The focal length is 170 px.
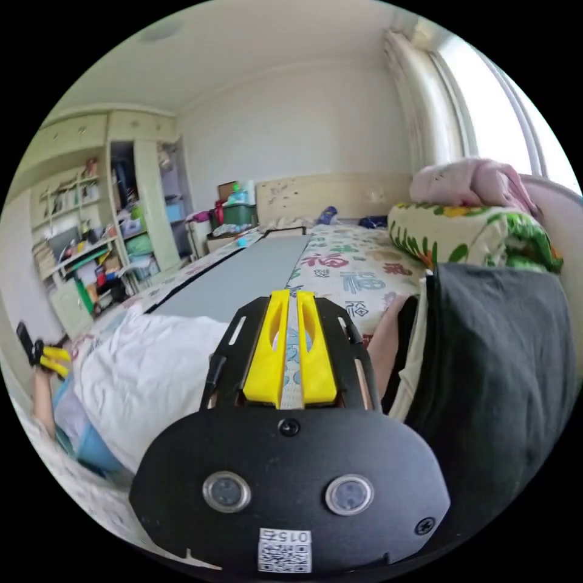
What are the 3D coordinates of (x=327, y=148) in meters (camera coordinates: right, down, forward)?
(0.536, -2.095, 1.912)

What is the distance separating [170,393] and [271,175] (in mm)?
2824

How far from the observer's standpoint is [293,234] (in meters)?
1.72

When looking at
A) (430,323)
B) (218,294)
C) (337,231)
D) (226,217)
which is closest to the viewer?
(430,323)

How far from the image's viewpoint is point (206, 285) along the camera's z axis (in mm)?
736

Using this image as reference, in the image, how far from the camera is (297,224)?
2.07 meters

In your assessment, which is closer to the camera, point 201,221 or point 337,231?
point 337,231

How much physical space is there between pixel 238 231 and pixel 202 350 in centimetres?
214.7

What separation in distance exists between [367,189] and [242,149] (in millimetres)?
2053

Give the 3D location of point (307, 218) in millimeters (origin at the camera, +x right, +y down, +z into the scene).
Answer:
(239, -1045, 2250)

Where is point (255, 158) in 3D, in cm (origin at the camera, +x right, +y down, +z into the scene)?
(-54.1, -211.9, 217.1)

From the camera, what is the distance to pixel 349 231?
1605 mm

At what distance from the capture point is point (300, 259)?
0.94 meters

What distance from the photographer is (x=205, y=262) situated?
1.22 m

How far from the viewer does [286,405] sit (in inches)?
10.73

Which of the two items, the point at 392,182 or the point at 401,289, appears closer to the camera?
the point at 401,289

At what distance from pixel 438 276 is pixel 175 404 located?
1.736 feet

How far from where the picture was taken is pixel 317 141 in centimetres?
189.3

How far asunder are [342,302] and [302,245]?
2.678 feet

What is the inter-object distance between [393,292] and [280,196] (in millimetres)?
2355

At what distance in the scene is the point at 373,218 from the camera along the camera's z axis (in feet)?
6.16

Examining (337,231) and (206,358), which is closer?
(206,358)

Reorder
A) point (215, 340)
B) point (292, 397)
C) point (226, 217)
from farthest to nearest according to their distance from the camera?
point (226, 217)
point (215, 340)
point (292, 397)
